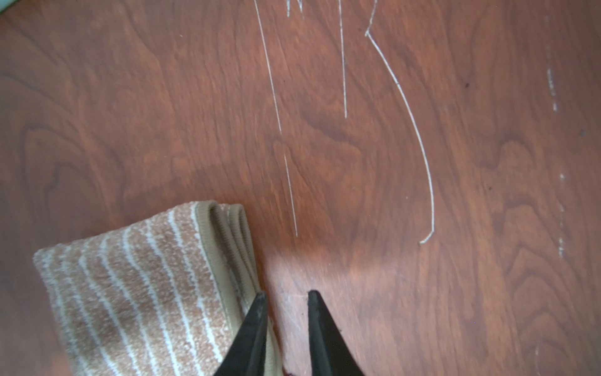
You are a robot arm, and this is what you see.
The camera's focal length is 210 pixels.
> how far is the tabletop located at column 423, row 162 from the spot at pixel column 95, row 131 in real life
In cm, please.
20.6
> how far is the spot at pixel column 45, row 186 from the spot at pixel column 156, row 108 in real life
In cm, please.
9.6
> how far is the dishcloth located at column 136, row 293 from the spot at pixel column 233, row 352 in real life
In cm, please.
9.6
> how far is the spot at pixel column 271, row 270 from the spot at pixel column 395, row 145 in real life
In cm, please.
10.2
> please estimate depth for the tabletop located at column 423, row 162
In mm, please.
120
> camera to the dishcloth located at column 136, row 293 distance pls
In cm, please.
12.3
